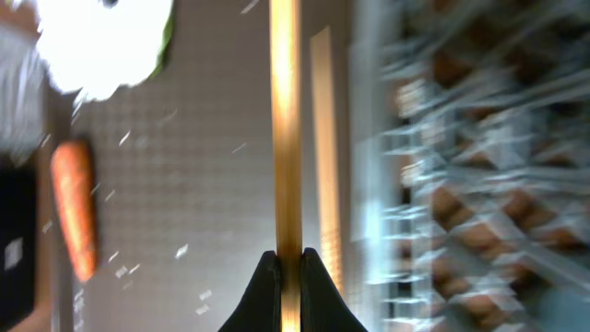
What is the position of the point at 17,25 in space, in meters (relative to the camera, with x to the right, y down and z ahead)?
(-0.294, -0.149, 0.319)

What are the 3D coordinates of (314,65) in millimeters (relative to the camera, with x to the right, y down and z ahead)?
(19, -83, 254)

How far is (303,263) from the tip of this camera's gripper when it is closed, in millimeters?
9

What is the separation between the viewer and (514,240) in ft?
0.74

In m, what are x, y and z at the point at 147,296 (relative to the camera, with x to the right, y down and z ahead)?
(-0.143, 0.131, 0.295)

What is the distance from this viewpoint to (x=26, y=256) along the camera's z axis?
1.020 feet

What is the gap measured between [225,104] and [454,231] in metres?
0.22

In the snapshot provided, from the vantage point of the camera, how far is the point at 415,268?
23.8 centimetres

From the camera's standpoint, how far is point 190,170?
28.2 centimetres

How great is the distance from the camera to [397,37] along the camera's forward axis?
0.772 feet

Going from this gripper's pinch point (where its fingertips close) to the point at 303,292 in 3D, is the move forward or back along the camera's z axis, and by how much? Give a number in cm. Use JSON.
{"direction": "back", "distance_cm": 2.0}

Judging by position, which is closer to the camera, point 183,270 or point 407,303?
point 407,303

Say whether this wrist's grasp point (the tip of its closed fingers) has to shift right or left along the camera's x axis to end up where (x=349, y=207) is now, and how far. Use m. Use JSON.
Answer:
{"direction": "right", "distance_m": 0.048}

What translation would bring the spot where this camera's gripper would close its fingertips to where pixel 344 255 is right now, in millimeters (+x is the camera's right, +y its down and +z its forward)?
(44, 41, 153)

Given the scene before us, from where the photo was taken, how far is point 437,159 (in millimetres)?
231

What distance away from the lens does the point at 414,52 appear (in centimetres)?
23.3

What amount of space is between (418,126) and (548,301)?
152 millimetres

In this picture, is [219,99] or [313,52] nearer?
[313,52]

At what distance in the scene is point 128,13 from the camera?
263mm

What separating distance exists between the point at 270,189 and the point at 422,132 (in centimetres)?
13.4

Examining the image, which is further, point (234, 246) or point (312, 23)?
point (234, 246)

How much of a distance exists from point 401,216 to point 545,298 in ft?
0.36

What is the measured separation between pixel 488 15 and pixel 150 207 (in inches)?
13.06

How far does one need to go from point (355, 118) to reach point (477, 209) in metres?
0.12

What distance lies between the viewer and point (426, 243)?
23.5cm
